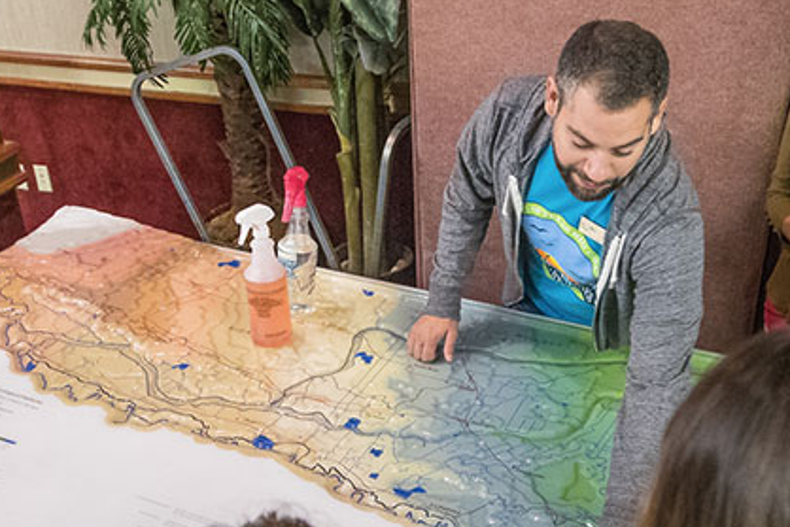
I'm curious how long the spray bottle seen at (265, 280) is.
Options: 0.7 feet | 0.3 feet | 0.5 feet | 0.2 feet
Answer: 0.7 feet
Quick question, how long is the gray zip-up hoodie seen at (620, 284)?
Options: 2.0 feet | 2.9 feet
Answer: 2.0 feet
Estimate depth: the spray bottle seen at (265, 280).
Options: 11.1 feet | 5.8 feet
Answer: 5.8 feet
